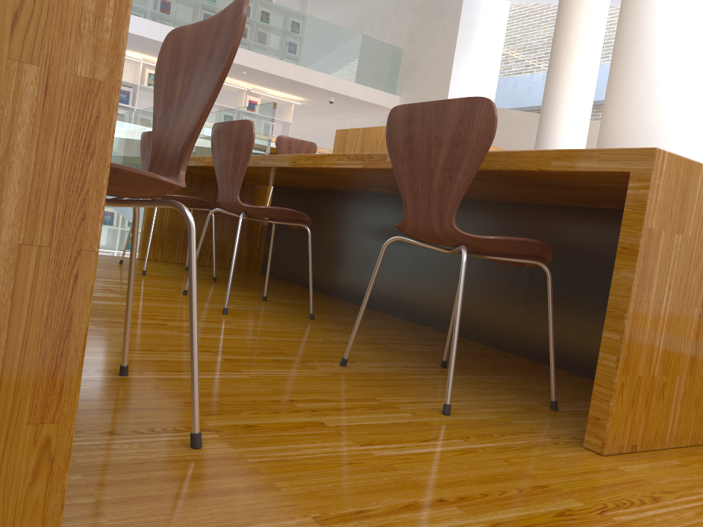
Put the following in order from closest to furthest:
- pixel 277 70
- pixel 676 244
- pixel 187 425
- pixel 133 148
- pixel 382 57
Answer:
pixel 187 425
pixel 676 244
pixel 133 148
pixel 277 70
pixel 382 57

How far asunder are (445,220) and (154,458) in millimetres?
867

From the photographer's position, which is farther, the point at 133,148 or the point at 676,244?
the point at 133,148

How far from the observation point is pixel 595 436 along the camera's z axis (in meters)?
1.31

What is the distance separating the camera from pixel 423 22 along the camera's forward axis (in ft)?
33.3

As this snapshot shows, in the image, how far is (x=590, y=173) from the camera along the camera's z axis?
4.59 ft

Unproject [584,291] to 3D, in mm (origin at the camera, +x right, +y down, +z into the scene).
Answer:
(777, 92, 2210)

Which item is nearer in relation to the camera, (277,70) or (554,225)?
(554,225)

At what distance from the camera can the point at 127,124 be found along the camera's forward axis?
3.78 metres

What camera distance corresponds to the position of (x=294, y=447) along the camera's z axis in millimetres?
1072

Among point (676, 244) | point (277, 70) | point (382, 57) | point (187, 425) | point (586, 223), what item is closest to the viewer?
point (187, 425)

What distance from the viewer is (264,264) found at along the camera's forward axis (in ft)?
13.6

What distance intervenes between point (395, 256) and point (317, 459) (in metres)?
2.08

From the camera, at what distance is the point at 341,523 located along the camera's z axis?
824mm

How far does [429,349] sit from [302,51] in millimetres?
8073

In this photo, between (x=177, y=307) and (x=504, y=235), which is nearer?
(x=177, y=307)

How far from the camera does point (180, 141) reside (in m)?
1.08

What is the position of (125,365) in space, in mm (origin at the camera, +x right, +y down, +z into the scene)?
(-457, 206, 1333)

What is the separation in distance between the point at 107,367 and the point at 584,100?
17.1 feet

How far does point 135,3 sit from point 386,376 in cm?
786

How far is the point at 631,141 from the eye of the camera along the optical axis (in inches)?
95.8

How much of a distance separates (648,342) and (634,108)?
1.40 m

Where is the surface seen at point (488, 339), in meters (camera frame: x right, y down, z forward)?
(0.52, 0.29, 2.54)
